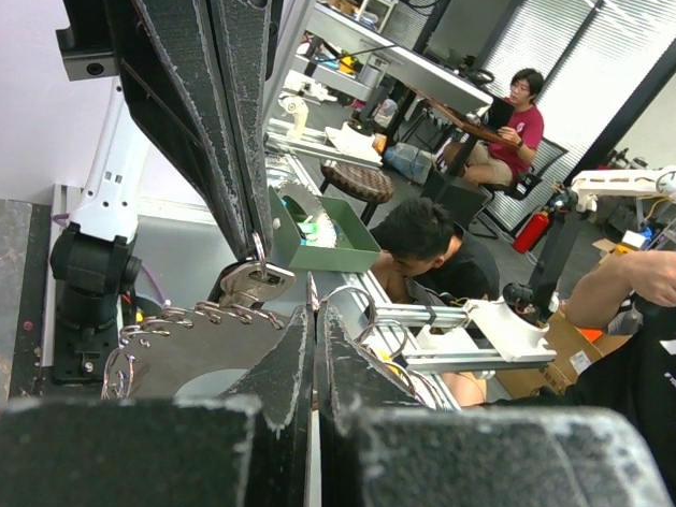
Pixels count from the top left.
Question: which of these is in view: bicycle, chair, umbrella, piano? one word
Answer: chair

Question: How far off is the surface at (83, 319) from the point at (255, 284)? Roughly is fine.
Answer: 478 mm

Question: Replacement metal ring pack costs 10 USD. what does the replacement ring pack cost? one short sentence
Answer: The pack costs 10 USD.

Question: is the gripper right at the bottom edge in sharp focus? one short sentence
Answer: No, the part closest to the camera at the bottom is blurry.

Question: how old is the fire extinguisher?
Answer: can't tell from the photo

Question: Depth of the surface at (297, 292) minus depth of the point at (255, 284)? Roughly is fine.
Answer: 661 mm

